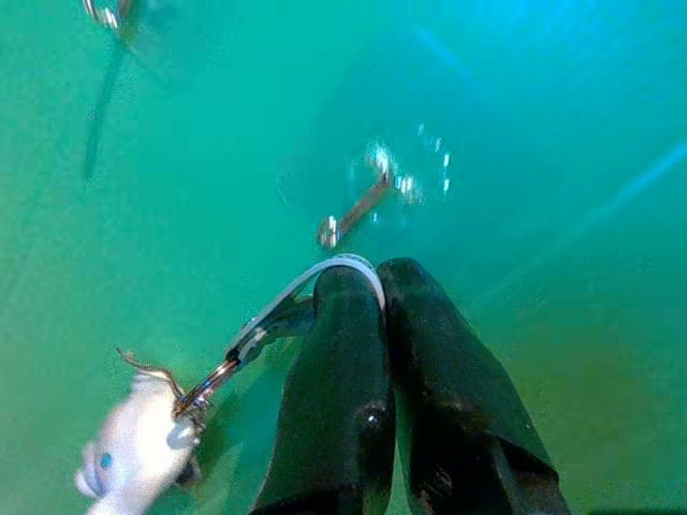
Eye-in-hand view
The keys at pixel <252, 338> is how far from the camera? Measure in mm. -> Approximately 113 millimeters
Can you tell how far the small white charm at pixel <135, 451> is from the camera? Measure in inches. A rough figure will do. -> Approximately 5 inches
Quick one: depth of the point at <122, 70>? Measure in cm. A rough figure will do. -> Approximately 13 centimeters
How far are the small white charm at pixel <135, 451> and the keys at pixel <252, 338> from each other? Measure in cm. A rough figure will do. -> Approximately 5 centimeters
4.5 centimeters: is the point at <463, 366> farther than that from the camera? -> Yep
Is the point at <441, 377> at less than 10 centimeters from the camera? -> Yep
